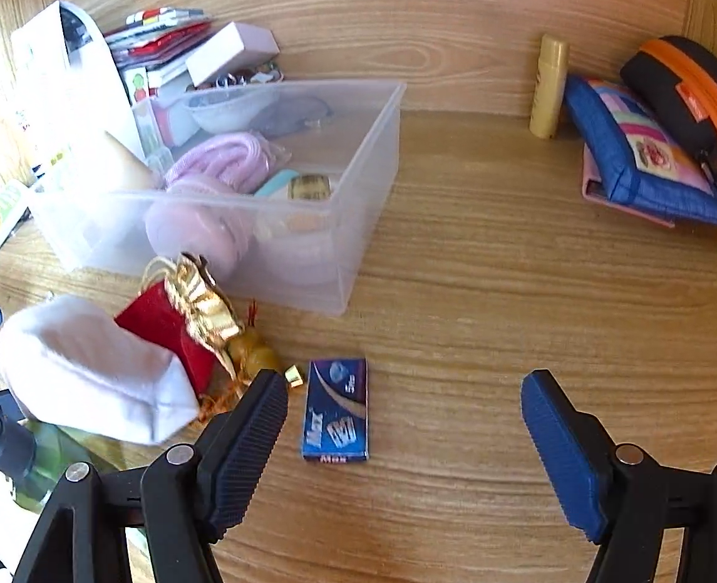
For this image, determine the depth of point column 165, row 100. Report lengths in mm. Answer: 300
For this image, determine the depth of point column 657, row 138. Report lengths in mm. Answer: 195
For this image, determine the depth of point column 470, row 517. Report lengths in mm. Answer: 128
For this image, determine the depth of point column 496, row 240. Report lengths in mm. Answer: 231
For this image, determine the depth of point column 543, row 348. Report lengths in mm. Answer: 176
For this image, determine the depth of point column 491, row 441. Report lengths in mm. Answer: 149
